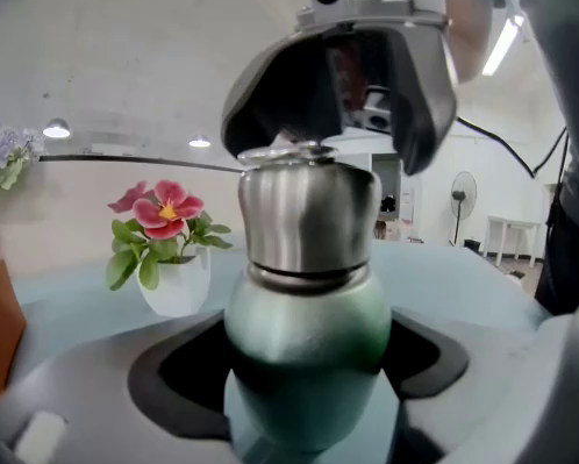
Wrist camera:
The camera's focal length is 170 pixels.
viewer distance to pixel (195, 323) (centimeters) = 8
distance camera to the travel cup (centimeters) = 7
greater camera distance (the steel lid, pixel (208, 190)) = pixel (208, 190)
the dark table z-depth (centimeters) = dark table not visible
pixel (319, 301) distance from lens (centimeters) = 7
